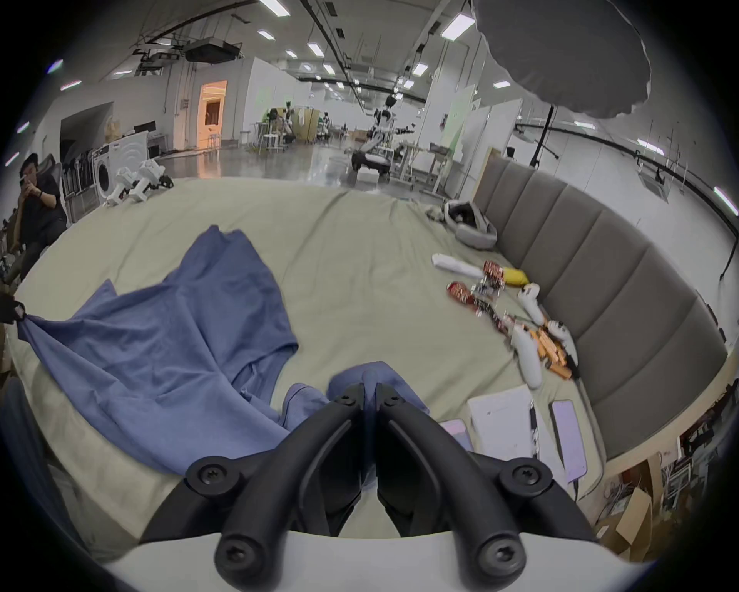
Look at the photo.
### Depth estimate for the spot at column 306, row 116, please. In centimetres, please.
491.7

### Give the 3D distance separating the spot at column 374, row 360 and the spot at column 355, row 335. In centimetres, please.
4.9

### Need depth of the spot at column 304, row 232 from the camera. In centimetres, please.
51.9

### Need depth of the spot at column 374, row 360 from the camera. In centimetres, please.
29.7

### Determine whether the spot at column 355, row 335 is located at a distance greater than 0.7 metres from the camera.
no

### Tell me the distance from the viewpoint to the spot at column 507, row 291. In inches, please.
20.6

